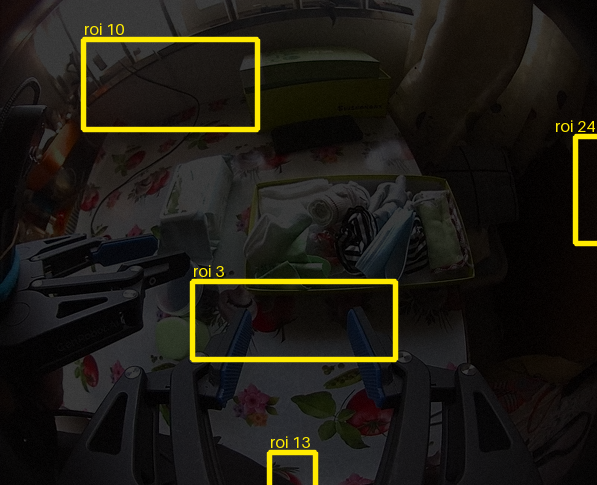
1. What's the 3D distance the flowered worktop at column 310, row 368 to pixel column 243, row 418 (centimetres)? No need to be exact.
Approximately 11 centimetres
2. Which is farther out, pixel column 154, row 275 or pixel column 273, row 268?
Pixel column 273, row 268
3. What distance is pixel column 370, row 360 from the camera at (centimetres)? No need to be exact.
Approximately 8 centimetres
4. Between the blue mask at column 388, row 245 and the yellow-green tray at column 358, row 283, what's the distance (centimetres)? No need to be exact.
Approximately 6 centimetres
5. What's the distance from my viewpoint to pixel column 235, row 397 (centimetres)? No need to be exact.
Approximately 24 centimetres
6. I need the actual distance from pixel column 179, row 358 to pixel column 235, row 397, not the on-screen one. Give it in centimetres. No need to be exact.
Approximately 9 centimetres
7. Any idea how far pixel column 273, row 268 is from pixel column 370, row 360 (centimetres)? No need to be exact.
Approximately 18 centimetres
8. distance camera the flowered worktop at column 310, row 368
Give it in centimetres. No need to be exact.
Approximately 24 centimetres
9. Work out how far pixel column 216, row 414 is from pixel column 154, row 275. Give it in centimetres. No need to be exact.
Approximately 22 centimetres
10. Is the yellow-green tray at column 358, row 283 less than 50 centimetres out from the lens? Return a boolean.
True
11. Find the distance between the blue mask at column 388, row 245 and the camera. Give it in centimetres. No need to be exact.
Approximately 22 centimetres
